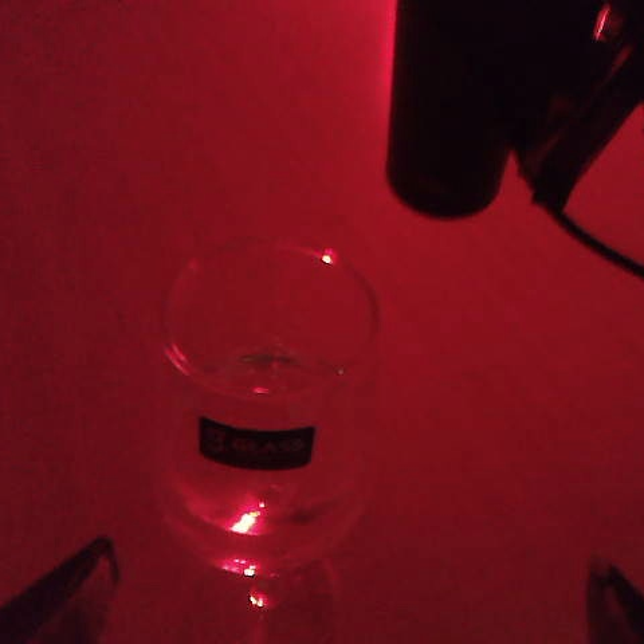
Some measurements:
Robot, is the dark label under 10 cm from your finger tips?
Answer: Yes.
